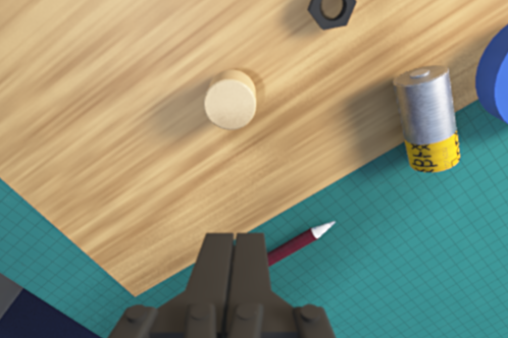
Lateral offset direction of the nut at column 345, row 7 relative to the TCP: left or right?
Right.
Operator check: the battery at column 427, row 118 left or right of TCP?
Right.
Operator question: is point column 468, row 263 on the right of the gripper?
Yes.
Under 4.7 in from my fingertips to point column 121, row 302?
No.
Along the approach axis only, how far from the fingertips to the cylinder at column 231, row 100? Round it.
~8 cm.
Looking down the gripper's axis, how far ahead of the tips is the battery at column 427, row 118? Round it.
~8 cm.
